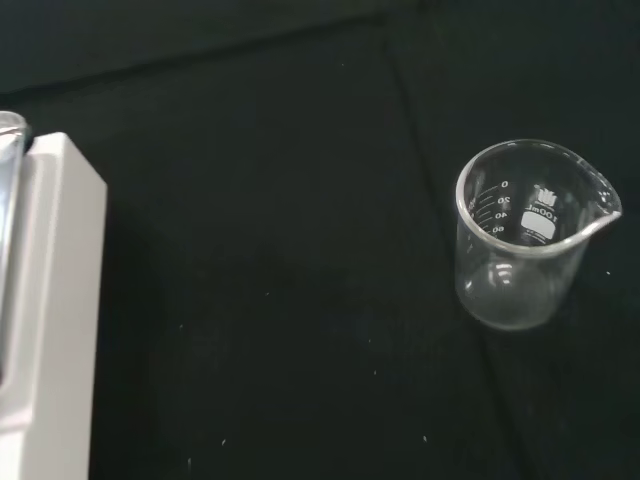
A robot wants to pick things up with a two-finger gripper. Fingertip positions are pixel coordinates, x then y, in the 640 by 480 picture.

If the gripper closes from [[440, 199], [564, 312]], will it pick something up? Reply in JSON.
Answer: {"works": true}

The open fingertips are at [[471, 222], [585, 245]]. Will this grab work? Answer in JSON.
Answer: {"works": false, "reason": "too_narrow"}

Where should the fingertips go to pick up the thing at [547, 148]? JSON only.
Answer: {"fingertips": [[429, 215], [634, 256]]}

